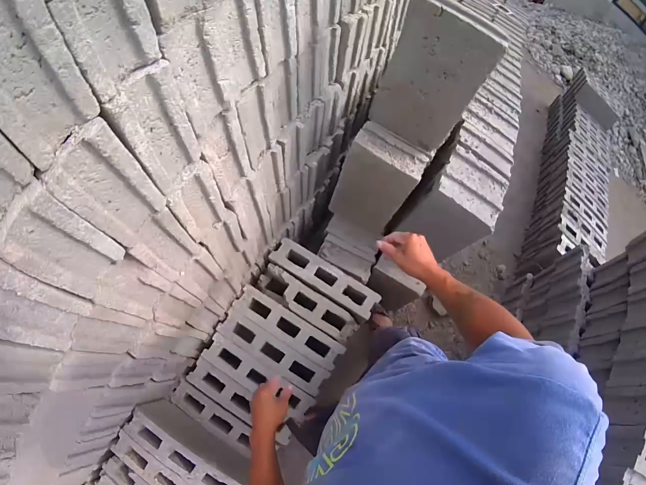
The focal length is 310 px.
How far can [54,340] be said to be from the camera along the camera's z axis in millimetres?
313

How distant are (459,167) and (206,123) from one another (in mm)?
649

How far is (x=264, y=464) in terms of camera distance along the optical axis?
43.9 cm

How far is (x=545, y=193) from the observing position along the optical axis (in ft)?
4.839

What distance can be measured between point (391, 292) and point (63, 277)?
124.1 centimetres

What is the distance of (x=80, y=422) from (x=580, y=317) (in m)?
1.454

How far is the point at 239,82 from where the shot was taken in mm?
476

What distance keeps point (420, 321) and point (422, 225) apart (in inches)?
25.77

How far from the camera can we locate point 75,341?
366 mm

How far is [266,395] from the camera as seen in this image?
1.824ft

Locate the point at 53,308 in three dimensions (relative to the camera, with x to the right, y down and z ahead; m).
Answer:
(-0.372, 0.080, 0.295)

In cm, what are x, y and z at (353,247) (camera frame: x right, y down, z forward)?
(10.8, 1.7, 108.7)

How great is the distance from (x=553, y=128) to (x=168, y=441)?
2.911 meters

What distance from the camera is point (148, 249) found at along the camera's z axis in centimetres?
46.3

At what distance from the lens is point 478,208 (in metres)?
0.731

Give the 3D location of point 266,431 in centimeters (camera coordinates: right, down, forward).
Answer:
(-10.2, 34.5, 48.3)

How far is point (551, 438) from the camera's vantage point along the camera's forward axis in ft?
0.350
